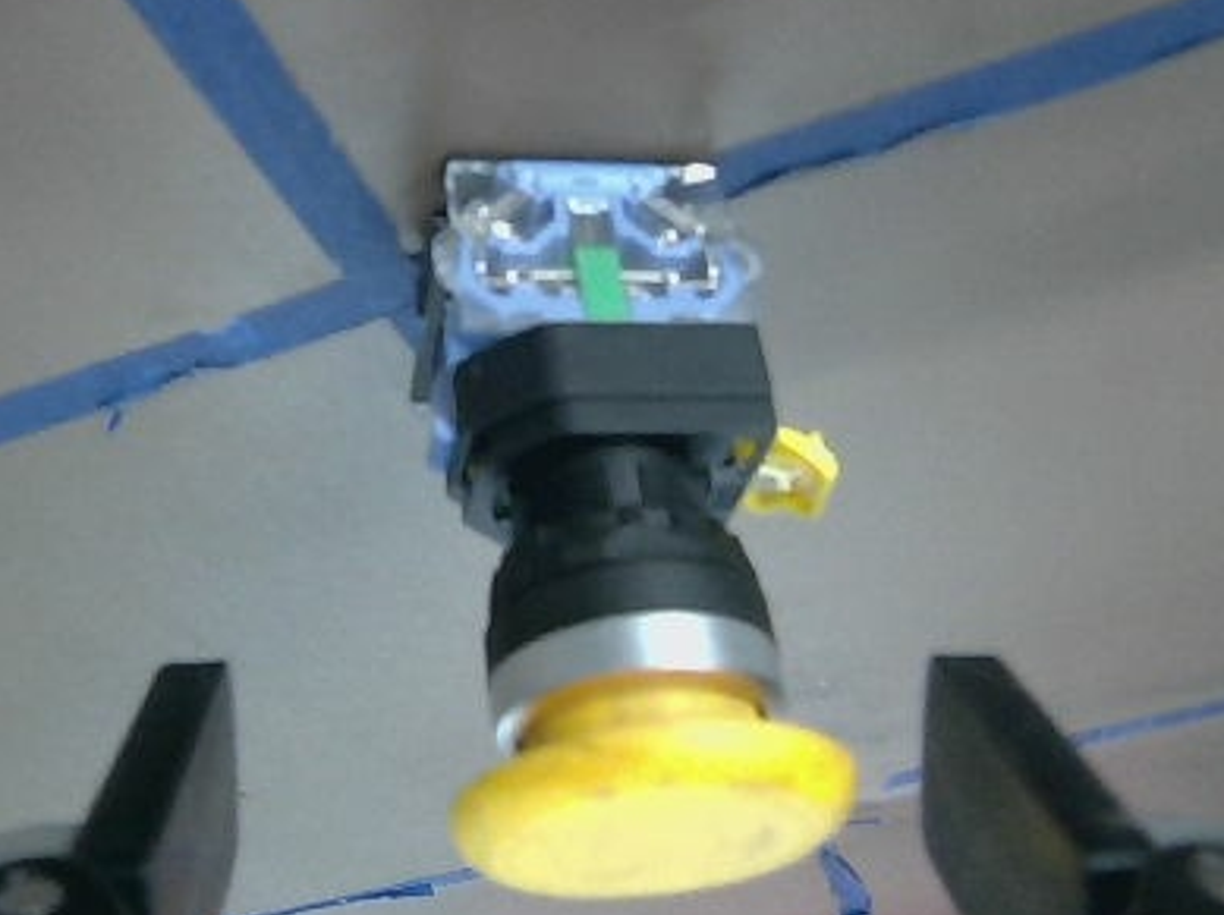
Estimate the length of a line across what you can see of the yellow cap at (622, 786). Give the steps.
Real size ≈ 3.6 cm
Endpoints: (473, 786), (854, 786)
Apparent size = 854 - 473 = 381 px
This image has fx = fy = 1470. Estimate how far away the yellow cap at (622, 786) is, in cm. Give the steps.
Distance from the camera = focal length × real size / apparent size = 1470 × 3.6 / 381 = 13.9 cm
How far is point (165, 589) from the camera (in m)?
0.255
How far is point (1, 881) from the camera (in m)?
0.105
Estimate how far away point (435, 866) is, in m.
0.392
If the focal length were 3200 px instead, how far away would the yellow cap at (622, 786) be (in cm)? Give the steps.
Distance from the camera = focal length × real size / apparent size = 3200 × 3.6 / 381 = 30.2 cm
